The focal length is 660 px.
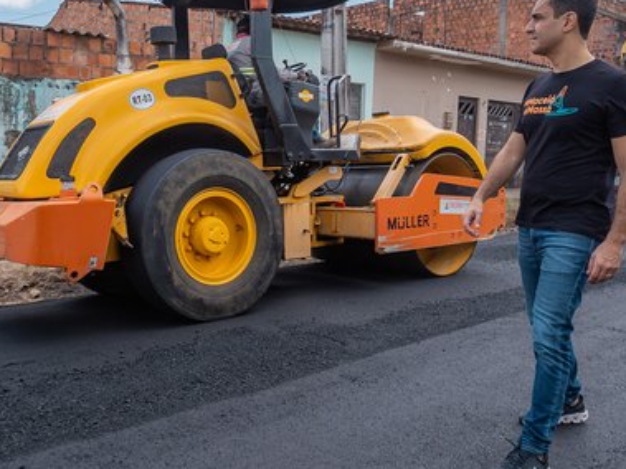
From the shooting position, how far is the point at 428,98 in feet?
48.9

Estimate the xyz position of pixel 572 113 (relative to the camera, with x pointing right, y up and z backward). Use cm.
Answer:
(93, 44, -238)

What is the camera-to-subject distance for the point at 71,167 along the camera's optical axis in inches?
146

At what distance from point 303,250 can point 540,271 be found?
2581 millimetres

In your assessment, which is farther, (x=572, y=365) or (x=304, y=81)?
(x=304, y=81)

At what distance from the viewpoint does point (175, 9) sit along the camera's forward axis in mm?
5188

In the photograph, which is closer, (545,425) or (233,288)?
(545,425)

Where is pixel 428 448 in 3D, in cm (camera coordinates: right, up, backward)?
(44, -81, -262)

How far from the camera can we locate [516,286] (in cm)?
543

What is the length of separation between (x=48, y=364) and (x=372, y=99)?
1124 cm

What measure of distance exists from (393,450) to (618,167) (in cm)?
133

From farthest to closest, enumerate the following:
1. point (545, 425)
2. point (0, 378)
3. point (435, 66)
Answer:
point (435, 66) > point (0, 378) > point (545, 425)

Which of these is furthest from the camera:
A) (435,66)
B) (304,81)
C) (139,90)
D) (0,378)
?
(435,66)

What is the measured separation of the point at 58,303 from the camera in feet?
15.6

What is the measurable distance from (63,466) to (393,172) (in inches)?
136

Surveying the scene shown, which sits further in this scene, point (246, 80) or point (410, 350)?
point (246, 80)

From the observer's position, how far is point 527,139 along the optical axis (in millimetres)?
2622

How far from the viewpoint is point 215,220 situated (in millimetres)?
4228

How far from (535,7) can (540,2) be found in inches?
1.0

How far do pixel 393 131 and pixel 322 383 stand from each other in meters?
2.98

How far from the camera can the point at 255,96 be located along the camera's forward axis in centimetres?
465

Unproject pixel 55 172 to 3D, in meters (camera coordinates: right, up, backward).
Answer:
(-1.47, 0.36, -3.67)

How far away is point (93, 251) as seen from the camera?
361 cm
